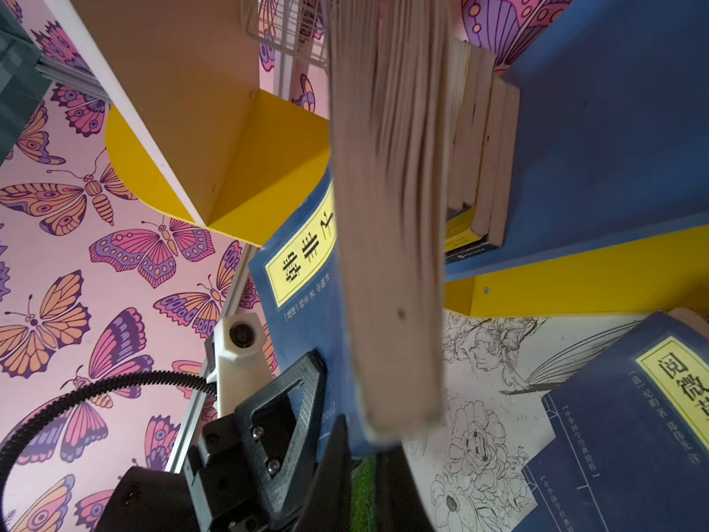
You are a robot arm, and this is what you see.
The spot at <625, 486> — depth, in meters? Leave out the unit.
0.200
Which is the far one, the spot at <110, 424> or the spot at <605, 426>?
spot at <110, 424>
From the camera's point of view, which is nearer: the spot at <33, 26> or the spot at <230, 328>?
spot at <230, 328>
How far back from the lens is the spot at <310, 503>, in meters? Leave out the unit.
0.063
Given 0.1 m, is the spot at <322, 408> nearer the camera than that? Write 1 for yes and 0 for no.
0
